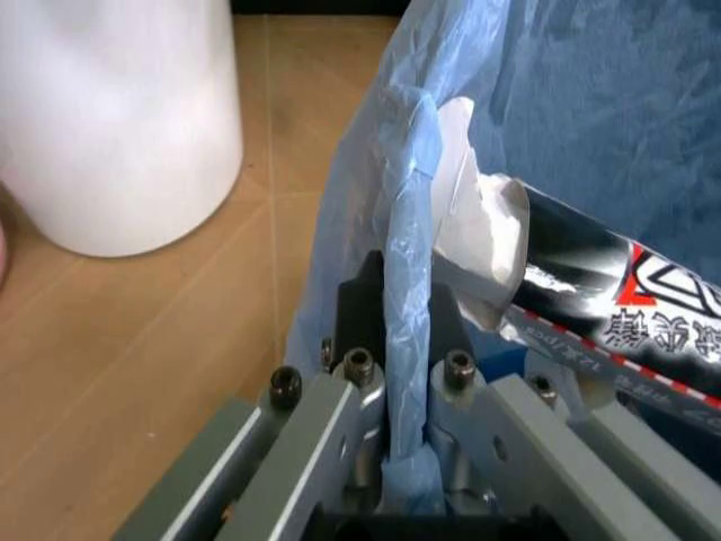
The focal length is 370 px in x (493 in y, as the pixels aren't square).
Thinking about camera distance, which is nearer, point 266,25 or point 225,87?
point 225,87

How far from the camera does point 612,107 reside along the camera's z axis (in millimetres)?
157

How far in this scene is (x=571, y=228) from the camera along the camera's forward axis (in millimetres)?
110

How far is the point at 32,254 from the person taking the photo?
1.684ft

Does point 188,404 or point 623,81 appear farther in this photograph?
point 188,404

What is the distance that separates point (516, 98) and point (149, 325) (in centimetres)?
49.2

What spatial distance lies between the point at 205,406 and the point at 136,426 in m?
0.078

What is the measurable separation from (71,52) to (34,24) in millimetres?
27

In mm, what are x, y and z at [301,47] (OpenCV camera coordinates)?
(-124, -371, 807)

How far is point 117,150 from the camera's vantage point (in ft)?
1.363

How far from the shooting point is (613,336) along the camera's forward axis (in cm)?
10.7

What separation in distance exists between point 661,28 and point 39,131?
51.0 centimetres

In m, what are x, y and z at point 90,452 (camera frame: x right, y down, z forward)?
(-0.306, 0.155, 0.416)

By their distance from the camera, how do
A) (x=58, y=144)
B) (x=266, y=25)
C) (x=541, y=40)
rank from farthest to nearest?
(x=266, y=25) > (x=58, y=144) > (x=541, y=40)

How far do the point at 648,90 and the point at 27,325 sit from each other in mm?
643

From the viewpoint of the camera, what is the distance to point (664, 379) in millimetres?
108

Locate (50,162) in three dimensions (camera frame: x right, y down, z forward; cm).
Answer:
(-34.4, -9.2, 40.6)

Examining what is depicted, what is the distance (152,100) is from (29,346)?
0.947 ft

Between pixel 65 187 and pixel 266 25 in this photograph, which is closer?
pixel 65 187

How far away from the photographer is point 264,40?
0.804m

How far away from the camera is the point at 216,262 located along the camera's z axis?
54.3 cm

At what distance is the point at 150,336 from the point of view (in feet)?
1.584

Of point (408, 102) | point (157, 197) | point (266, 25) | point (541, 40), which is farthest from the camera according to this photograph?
point (266, 25)
